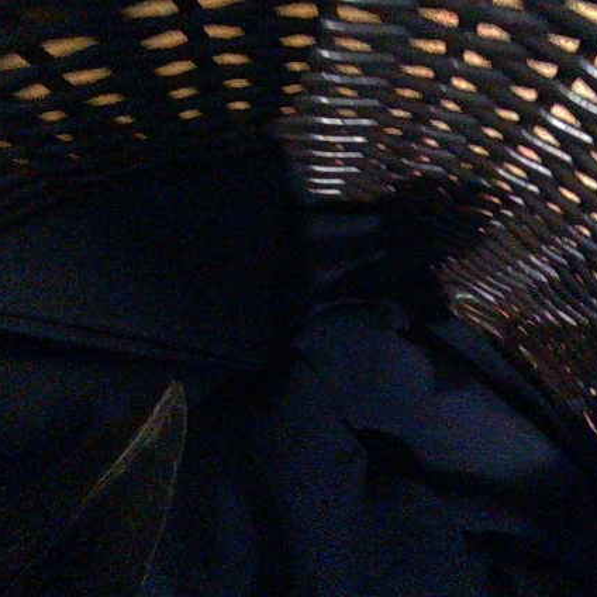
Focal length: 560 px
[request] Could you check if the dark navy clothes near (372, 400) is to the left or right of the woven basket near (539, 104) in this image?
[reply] left
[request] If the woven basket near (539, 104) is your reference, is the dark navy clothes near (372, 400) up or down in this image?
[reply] down
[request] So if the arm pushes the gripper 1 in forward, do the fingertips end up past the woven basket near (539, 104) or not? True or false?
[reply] false
